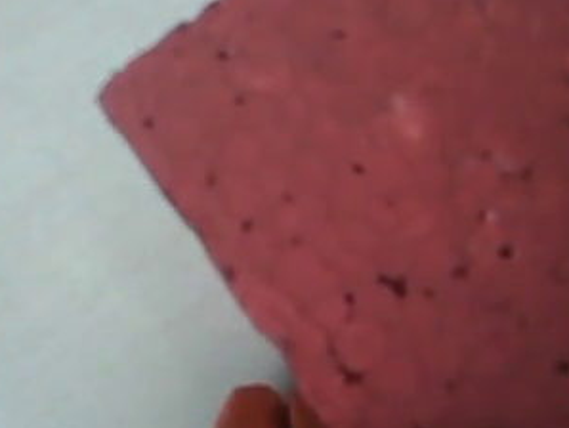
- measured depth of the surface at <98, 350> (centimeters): 12.8
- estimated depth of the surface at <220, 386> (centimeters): 12.6
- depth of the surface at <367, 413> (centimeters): 10.5
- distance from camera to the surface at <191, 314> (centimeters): 12.8
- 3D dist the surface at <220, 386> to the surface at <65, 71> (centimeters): 4.9
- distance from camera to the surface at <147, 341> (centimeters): 12.8
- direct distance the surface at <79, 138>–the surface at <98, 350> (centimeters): 3.0
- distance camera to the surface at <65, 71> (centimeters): 13.3
